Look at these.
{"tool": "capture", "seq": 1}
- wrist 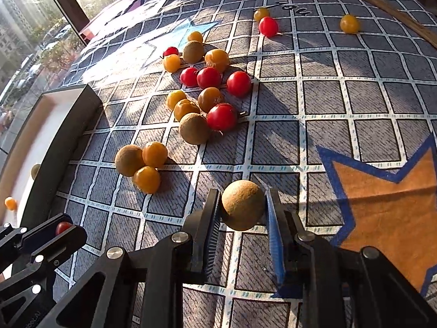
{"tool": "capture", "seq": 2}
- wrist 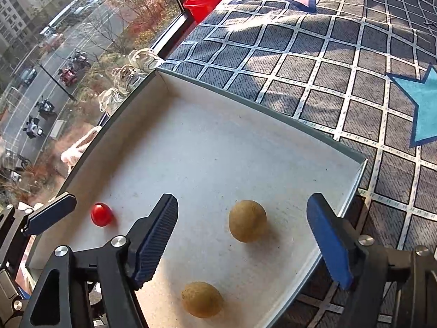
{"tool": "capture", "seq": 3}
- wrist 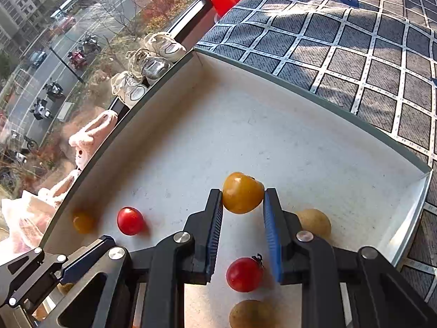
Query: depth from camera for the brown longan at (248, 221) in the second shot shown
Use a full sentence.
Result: From where the picture was taken, the brown longan at (248, 221) in the second shot shown is about 12.6 cm away.
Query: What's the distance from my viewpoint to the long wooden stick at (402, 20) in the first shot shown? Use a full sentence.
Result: From the lens, the long wooden stick at (402, 20) in the first shot shown is about 20.6 cm away.
